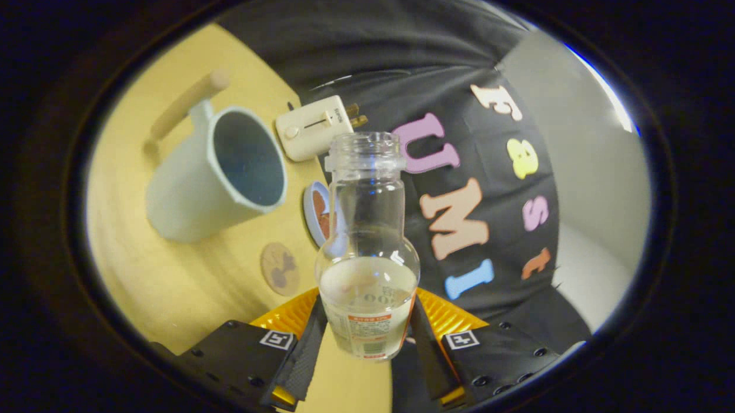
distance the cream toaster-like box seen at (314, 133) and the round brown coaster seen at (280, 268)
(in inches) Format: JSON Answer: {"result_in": 12.6}
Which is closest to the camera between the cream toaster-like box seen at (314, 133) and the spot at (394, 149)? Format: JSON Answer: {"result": "spot at (394, 149)"}
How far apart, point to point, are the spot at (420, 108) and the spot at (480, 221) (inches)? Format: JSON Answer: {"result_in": 29.4}
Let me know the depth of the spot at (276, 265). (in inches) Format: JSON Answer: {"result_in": 8.6}
